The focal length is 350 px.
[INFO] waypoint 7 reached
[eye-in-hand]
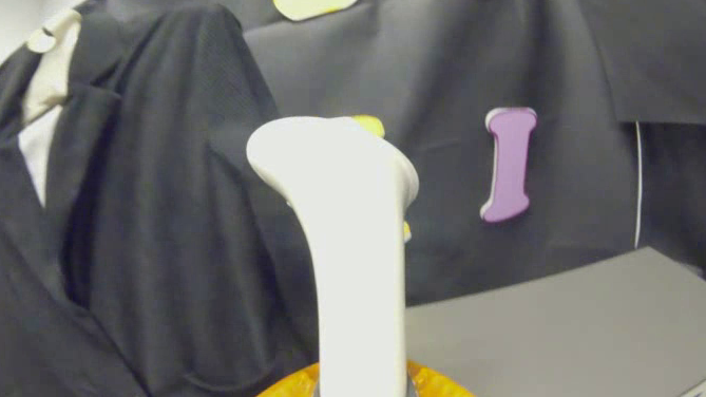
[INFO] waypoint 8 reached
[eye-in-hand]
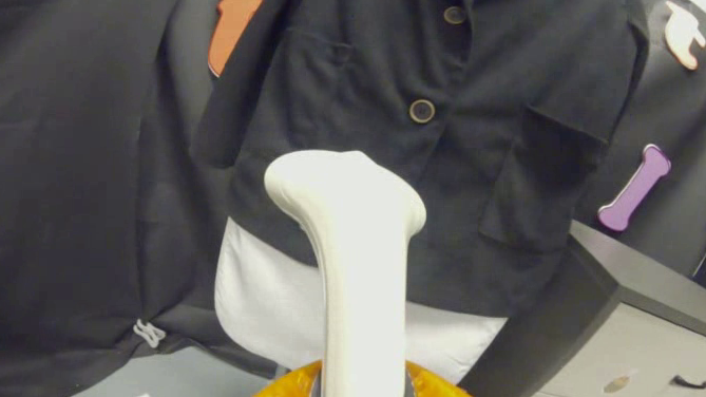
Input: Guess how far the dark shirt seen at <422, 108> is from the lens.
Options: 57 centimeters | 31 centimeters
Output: 31 centimeters
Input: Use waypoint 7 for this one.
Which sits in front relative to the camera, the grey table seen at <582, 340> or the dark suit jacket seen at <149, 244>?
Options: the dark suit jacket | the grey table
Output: the dark suit jacket
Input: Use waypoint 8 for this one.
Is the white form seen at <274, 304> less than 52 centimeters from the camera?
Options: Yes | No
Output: Yes
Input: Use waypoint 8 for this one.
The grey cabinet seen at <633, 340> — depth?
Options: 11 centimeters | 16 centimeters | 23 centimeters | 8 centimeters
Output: 23 centimeters
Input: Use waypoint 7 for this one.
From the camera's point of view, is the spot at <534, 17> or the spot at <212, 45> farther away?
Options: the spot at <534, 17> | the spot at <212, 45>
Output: the spot at <534, 17>
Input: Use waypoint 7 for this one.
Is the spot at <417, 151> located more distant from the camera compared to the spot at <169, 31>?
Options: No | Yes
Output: Yes
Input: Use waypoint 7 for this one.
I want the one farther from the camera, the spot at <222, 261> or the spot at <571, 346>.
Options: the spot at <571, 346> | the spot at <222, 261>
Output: the spot at <571, 346>
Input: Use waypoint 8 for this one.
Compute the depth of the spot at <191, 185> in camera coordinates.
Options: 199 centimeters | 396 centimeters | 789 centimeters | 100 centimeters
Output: 100 centimeters
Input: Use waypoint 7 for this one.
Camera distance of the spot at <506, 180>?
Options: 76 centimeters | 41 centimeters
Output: 76 centimeters
